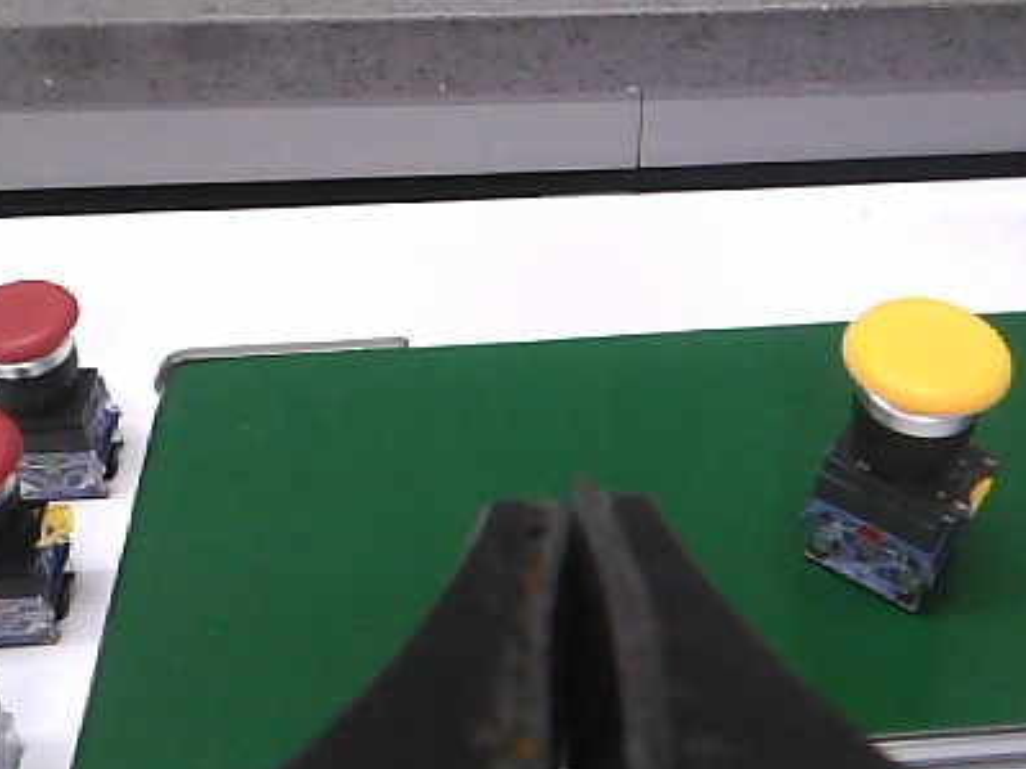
Input: Does the yellow button seen at (921, 353) measure under 1.5 centimeters across? Yes or no?
Output: no
Input: In this wrist photo, which way must the yellow button seen at (921, 353) be shifted sideways to sit at the horizontal centre?
Output: left
